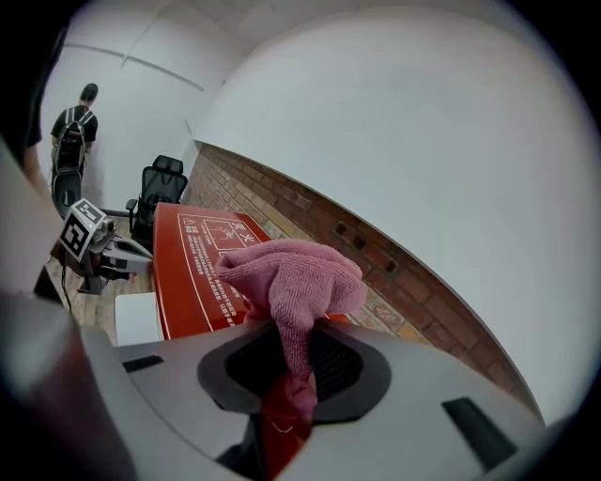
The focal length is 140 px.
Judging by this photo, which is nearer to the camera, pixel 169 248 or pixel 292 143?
pixel 169 248

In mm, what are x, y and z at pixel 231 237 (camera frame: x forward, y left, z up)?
(214, 112, 10)

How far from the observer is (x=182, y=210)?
0.654 ft

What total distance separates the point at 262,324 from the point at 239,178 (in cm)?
94.1

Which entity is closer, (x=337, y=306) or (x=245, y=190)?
(x=337, y=306)

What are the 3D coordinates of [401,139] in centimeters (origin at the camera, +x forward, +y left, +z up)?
(25.2, -24.0, 24.9)

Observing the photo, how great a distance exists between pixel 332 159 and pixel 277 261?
372 millimetres

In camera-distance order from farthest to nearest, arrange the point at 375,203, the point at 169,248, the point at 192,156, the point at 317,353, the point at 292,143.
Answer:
the point at 192,156 → the point at 292,143 → the point at 375,203 → the point at 169,248 → the point at 317,353

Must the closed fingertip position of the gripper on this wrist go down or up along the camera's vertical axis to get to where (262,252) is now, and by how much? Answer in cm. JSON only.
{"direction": "up", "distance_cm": 4.7}

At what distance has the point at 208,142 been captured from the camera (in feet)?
3.113

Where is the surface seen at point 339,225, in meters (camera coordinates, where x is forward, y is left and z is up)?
(0.475, -0.131, 0.059)

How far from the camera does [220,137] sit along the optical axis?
80.3 centimetres

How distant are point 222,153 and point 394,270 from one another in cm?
144.7

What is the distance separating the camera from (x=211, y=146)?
1.210 m

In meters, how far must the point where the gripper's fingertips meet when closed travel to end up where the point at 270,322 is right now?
0.024

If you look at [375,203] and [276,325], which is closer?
[276,325]

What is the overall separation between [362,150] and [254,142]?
1.665 feet

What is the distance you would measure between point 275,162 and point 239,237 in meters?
0.373

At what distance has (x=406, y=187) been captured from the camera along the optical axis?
0.835ft

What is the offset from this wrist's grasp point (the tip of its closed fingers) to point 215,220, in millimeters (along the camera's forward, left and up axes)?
(127, 149, 95)

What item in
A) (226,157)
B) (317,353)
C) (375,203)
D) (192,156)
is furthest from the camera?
(192,156)

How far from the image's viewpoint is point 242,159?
2.708 feet

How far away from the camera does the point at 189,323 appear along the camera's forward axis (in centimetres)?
8.5

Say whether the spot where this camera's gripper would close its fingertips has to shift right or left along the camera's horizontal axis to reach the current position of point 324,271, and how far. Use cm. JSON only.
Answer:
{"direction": "right", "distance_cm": 2.1}

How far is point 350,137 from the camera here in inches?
12.67

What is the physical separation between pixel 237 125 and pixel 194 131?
1353mm

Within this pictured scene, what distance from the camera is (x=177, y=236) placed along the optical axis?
15.0 centimetres
